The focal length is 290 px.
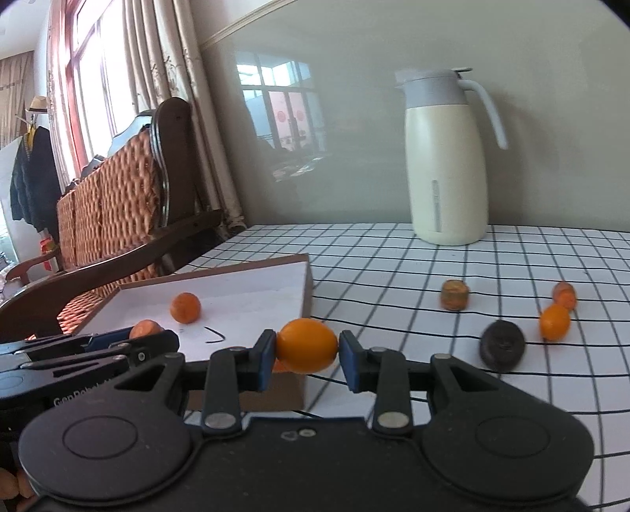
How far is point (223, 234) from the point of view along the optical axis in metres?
0.795

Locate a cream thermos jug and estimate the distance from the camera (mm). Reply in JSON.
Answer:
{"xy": [447, 158], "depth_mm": 364}

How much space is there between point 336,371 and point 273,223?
0.570 metres

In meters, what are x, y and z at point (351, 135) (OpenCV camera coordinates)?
(0.085, -0.271, 0.556)

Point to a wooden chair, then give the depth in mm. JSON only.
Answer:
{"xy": [118, 209], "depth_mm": 772}

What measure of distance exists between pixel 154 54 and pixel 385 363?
0.961m

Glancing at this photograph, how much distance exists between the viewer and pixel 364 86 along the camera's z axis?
0.492m

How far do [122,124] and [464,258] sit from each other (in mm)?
1523

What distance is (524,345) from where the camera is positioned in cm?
18.4

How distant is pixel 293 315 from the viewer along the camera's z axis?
33.8 centimetres

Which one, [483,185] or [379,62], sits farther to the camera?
[379,62]

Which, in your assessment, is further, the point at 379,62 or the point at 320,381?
the point at 379,62

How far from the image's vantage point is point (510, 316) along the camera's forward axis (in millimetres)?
247

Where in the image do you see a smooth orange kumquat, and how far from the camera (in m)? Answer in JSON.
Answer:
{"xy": [307, 345], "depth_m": 0.128}

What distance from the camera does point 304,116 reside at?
1.925 feet

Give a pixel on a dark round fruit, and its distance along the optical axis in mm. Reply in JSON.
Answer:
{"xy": [503, 345], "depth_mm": 190}

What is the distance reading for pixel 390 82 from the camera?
1.523 feet

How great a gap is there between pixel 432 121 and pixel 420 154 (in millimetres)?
56

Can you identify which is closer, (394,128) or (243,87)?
(394,128)

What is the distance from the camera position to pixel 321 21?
457 millimetres

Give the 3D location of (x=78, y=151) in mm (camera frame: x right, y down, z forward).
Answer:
(-1545, -778, 1393)

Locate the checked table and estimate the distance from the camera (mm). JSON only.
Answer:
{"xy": [394, 252], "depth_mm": 439}
